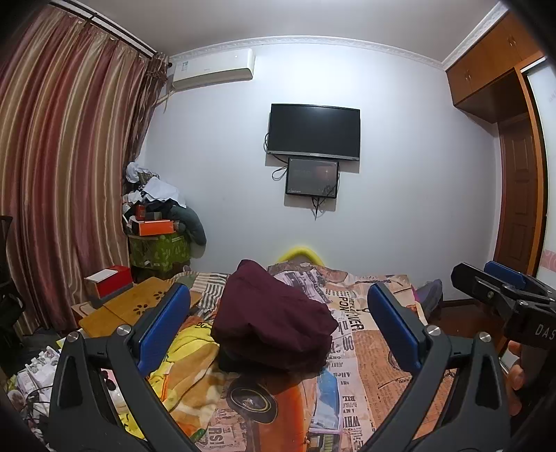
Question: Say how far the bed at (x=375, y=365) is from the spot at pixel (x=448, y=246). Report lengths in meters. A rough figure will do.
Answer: 1.7

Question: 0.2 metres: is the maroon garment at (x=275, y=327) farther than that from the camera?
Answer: yes

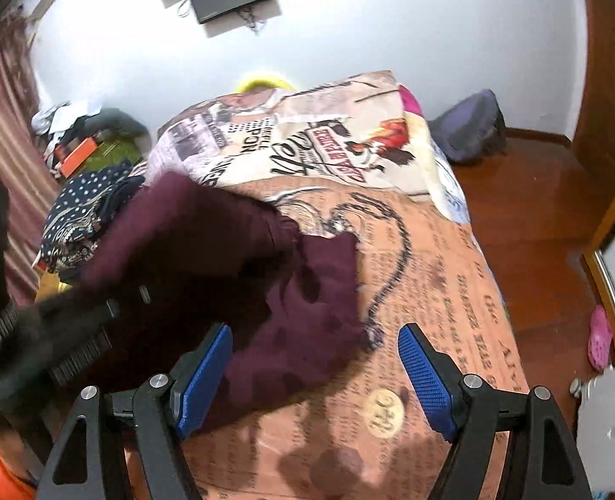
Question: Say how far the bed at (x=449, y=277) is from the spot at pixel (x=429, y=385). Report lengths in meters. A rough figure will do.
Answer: 0.2

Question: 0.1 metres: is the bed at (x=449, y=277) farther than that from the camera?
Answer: yes

